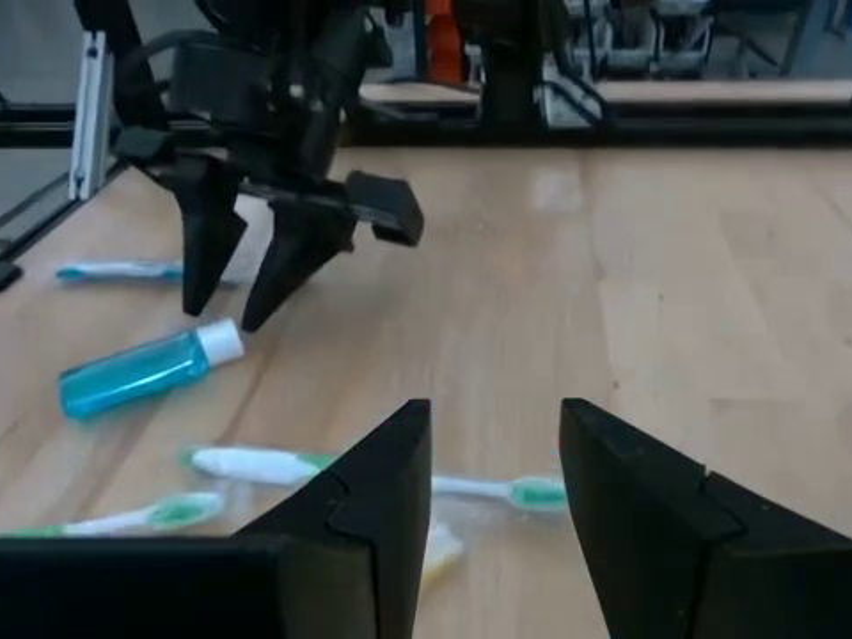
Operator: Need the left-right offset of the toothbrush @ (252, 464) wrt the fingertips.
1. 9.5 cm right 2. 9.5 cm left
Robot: 2.
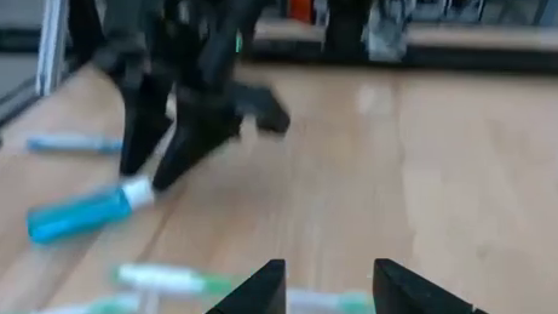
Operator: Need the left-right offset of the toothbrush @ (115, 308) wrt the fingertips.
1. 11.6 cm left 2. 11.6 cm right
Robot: 1.
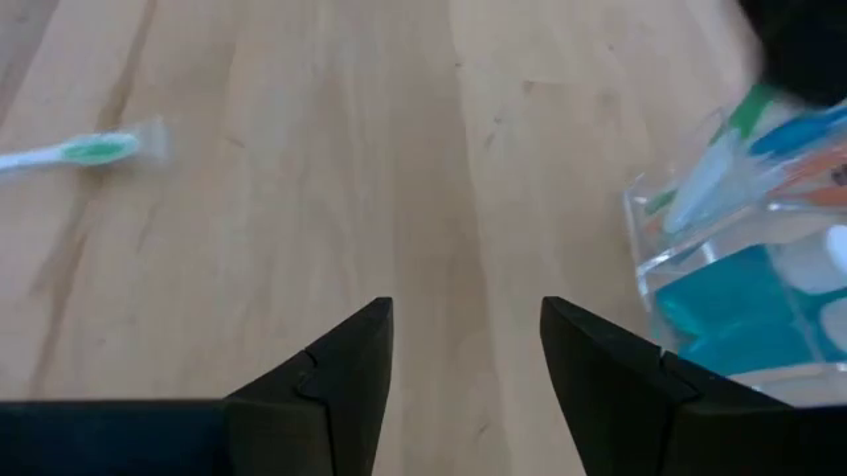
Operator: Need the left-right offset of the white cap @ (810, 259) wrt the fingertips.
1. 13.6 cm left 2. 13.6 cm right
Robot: 2.
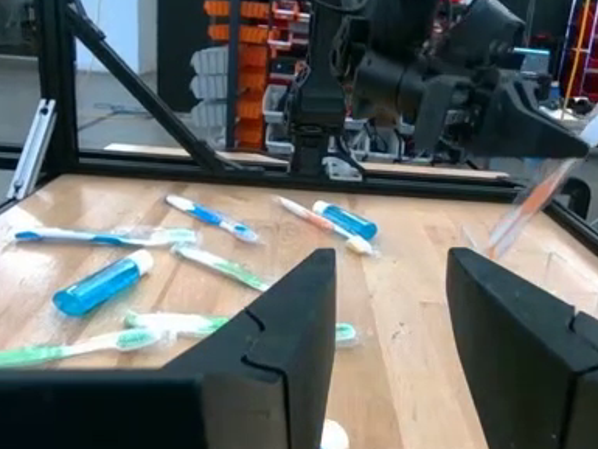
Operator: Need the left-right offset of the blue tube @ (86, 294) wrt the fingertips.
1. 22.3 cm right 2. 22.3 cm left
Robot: 2.
